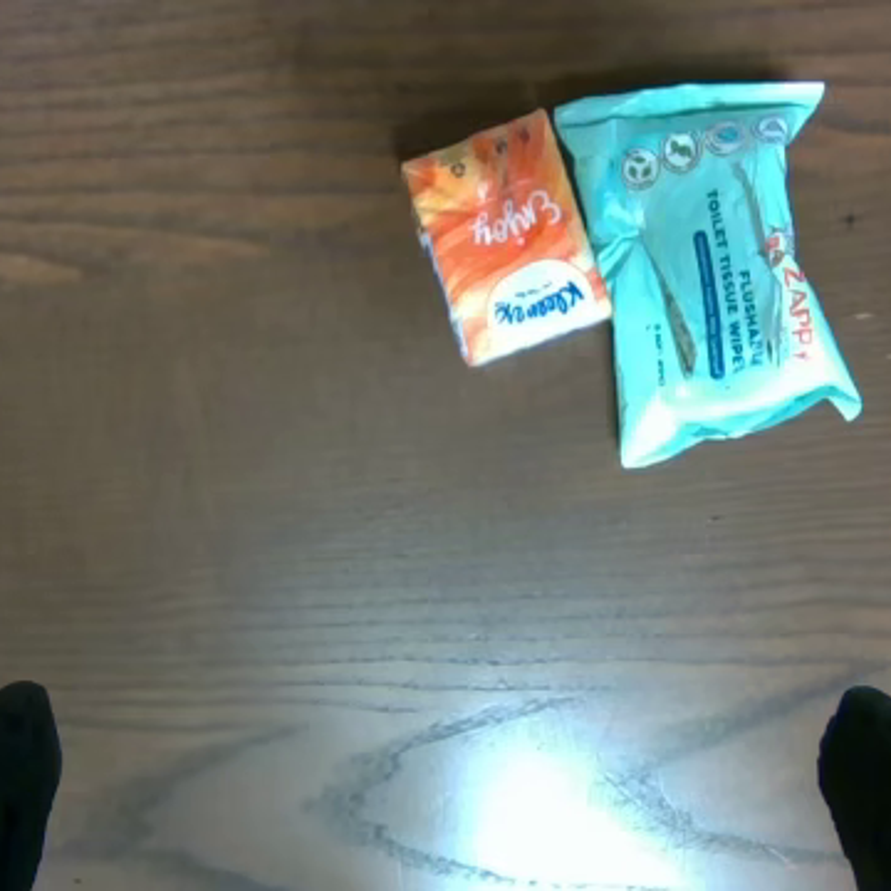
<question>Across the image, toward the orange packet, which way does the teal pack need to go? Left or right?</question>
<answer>left</answer>
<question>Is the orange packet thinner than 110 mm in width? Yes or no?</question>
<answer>Yes.</answer>
